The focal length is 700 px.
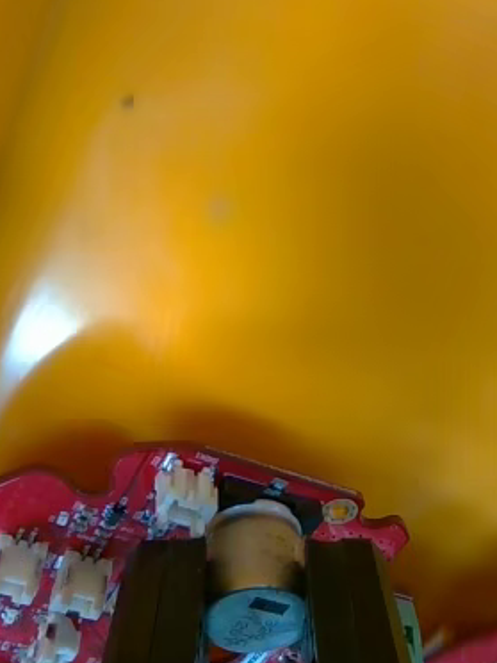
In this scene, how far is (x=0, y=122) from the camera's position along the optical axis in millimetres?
95

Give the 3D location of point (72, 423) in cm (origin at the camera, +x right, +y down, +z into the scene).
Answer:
(-3.1, 1.6, 12.8)

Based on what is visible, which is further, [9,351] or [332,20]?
[9,351]

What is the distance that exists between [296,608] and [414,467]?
1.45 inches

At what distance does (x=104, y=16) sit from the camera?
89 millimetres

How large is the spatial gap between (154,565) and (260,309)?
4.0cm

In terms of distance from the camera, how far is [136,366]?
0.12m

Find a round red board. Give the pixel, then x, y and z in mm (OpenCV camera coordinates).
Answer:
(9, 578), at (-35, 36, 110)

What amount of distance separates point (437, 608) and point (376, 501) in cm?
3.1

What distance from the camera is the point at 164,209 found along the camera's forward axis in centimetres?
10.4

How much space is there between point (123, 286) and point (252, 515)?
0.04 metres

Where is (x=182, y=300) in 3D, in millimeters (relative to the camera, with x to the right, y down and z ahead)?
(-11, -5, 113)

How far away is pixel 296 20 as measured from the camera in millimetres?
87

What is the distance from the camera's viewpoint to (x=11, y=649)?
12.5 cm

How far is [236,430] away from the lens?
12.6cm

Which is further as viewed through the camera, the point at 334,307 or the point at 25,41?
the point at 334,307

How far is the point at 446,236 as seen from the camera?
10.3 centimetres
